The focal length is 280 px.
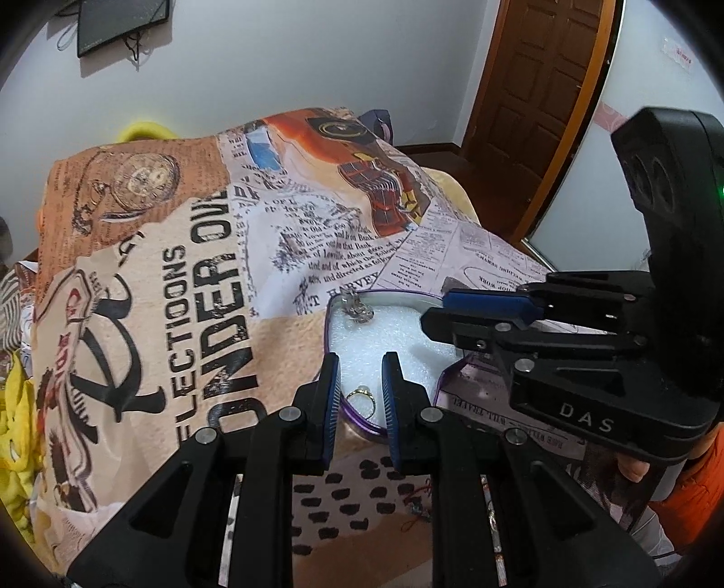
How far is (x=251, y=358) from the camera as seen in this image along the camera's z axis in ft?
0.550

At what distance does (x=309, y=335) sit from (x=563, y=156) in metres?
1.140

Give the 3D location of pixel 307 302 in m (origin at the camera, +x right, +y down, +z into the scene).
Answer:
(-0.044, 0.008, 0.216)

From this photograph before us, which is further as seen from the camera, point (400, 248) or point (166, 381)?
point (400, 248)

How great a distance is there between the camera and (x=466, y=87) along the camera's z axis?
1.501m

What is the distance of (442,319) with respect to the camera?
13.4 cm

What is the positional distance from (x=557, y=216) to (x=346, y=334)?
119.0cm

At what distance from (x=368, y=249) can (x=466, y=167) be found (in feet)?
6.267

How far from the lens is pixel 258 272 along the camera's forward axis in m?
0.213

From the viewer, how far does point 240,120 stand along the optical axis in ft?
3.283

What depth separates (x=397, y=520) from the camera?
11.8 centimetres

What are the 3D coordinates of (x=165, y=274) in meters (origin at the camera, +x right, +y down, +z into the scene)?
(-0.169, -0.015, 0.194)

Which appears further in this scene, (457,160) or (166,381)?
(457,160)

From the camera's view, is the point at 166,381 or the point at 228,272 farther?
the point at 228,272

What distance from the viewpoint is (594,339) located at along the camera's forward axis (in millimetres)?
74

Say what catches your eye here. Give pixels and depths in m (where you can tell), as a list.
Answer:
- heart-shaped tin (445, 377): 0.167 m
- gold ring (360, 398)

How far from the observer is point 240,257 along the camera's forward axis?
22.2 cm

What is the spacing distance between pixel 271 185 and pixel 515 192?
70.00 inches
